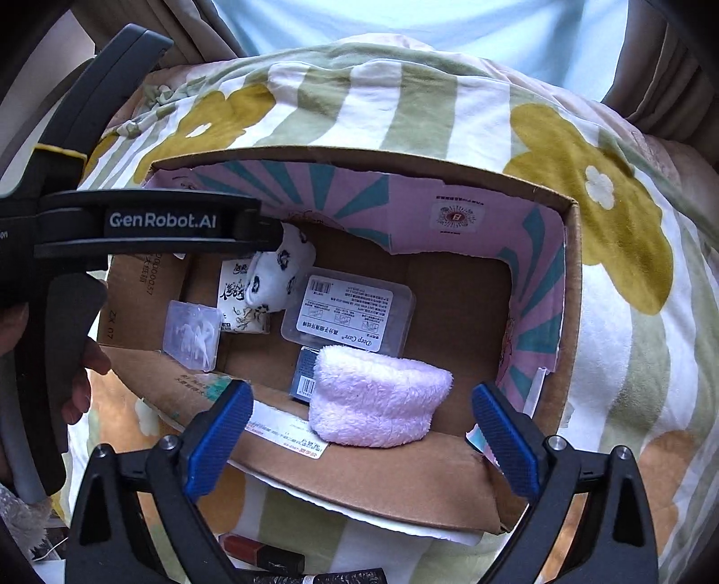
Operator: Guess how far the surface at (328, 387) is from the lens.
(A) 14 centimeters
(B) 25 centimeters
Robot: A
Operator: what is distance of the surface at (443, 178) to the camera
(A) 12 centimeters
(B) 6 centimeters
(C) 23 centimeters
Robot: A
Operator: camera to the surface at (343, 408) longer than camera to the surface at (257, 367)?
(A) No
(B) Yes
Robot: A
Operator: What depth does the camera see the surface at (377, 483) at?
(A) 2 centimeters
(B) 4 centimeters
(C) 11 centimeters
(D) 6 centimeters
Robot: C
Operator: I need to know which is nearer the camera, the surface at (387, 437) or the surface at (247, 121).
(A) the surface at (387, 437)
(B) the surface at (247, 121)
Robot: A
